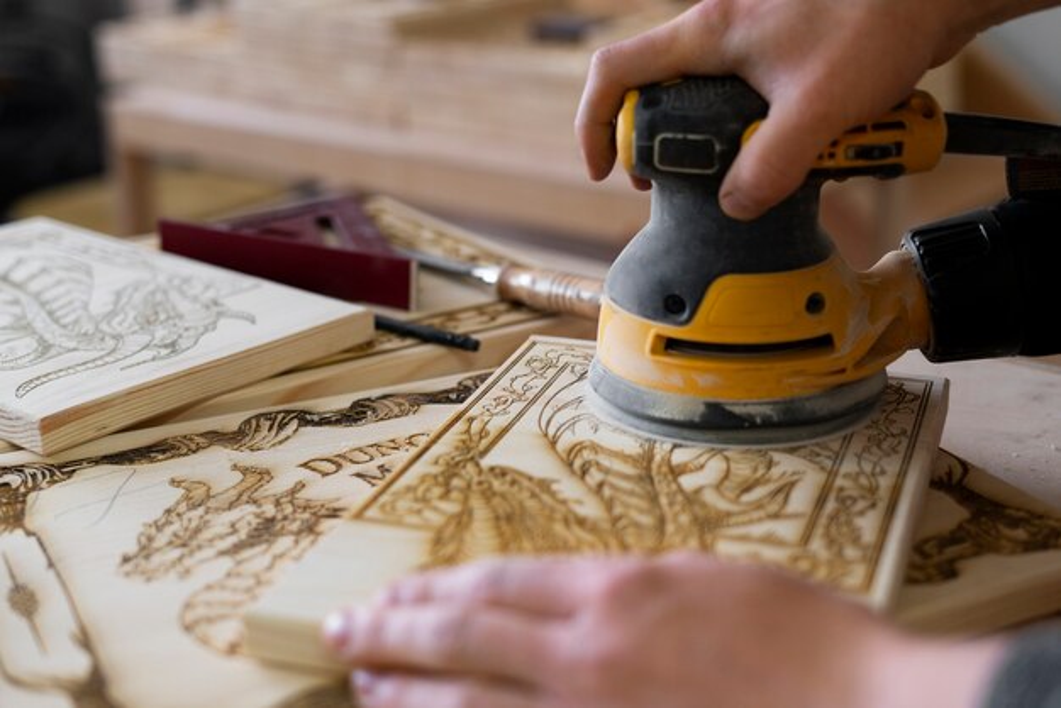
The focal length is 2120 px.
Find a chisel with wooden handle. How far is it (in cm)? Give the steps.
Location: (526, 283)
Edge pixels: (400, 249), (599, 302)
Apparent size = √((599 - 400)² + (302 - 249)²) = 206 px
Actual size ≈ 11.5 cm
Depth = focal length · actual size / apparent size = 2120 · 11.5 / 206 = 118.3 cm
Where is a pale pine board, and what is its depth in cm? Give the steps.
Location: (595, 464)
Edge pixels: (249, 612), (931, 459)
Apparent size = √((931 - 249)² + (612 - 459)²) = 699 px
Actual size ≈ 31.1 cm
Depth = focal length · actual size / apparent size = 2120 · 31.1 / 699 = 94.3 cm
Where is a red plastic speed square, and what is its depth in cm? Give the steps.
Location: (304, 251)
Edge pixels: (158, 227), (416, 268)
Apparent size = √((416 - 158)² + (268 - 227)²) = 261 px
Actual size ≈ 14.9 cm
Depth = focal length · actual size / apparent size = 2120 · 14.9 / 261 = 121.0 cm
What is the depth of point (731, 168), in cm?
95.4
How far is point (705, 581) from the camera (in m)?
0.839
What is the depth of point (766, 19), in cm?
96.1
